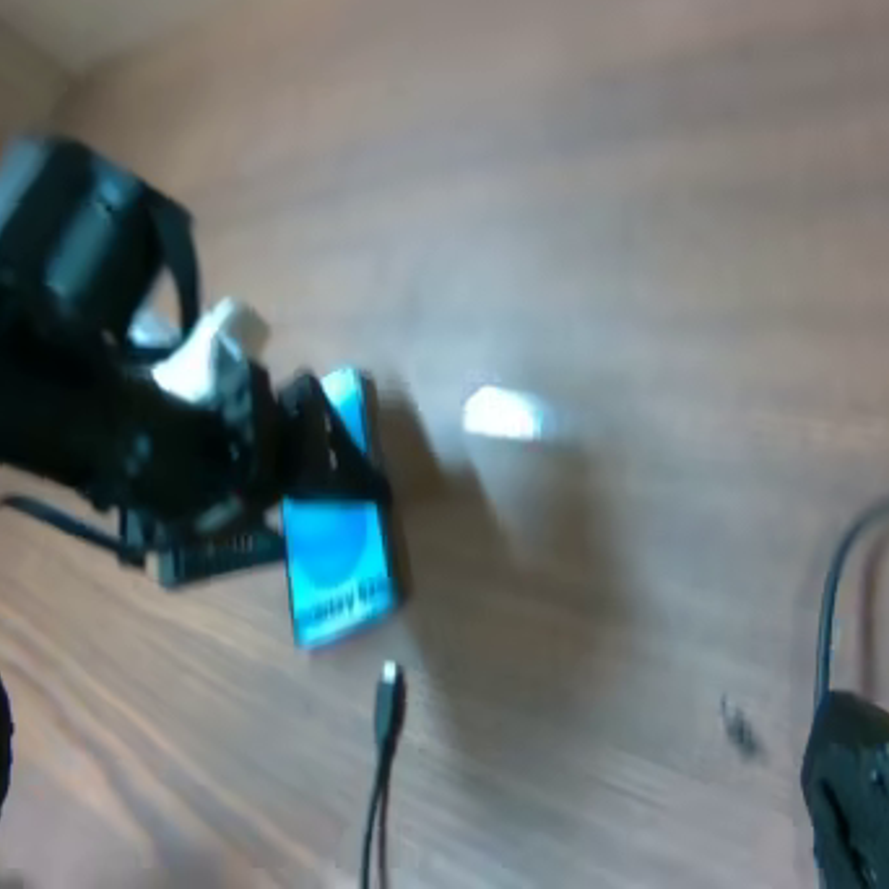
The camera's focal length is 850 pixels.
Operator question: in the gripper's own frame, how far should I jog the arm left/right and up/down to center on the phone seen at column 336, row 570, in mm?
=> It's 39 mm to the left and 176 mm down.
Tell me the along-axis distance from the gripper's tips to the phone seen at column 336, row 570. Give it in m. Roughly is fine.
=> Something like 0.28 m.
